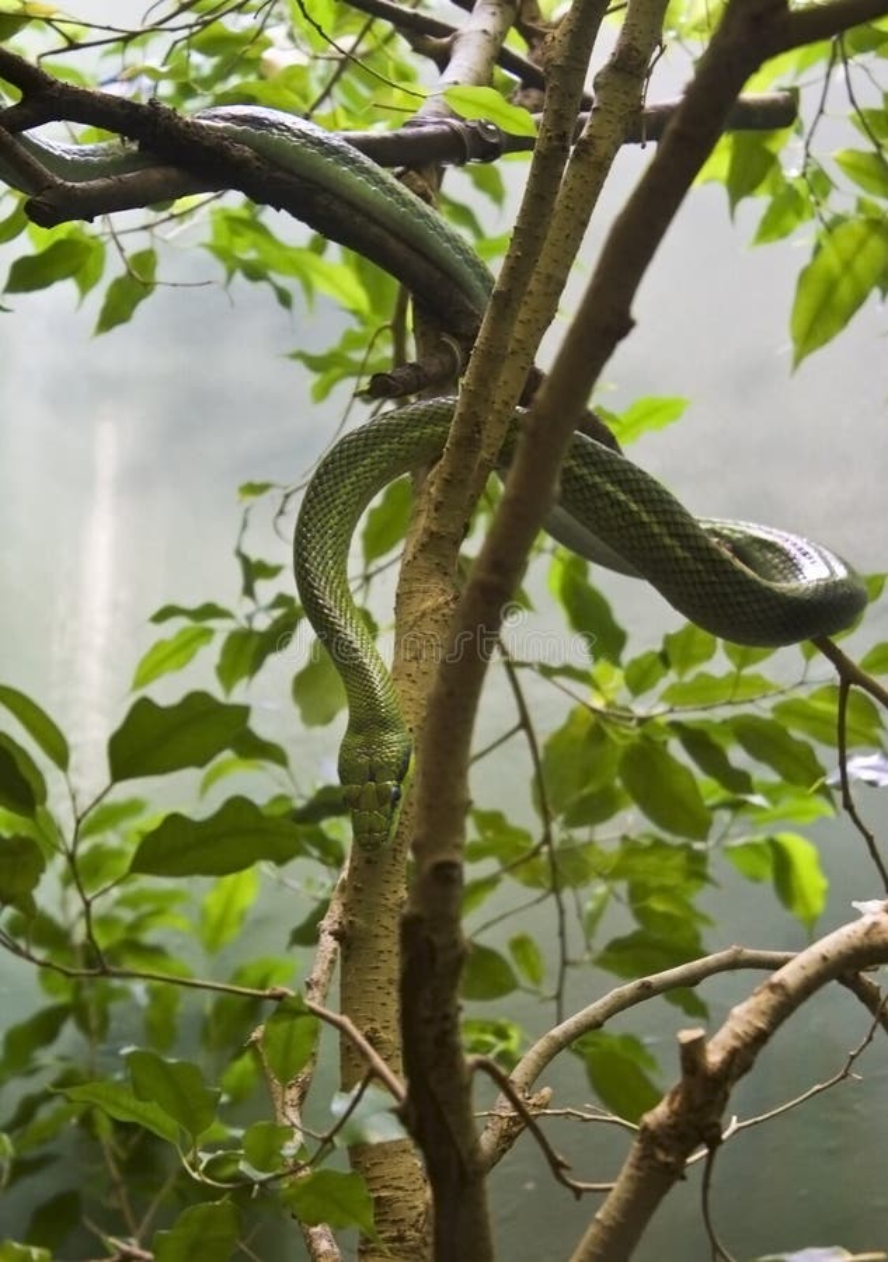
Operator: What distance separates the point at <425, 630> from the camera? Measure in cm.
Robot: 60.6 centimetres
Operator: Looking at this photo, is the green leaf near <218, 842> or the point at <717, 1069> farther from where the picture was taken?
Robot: The green leaf near <218, 842>
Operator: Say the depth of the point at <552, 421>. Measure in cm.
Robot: 38.8 centimetres
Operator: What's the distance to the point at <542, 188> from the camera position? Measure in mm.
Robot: 529 millimetres
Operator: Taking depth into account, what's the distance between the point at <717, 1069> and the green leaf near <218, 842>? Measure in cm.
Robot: 23.0 centimetres
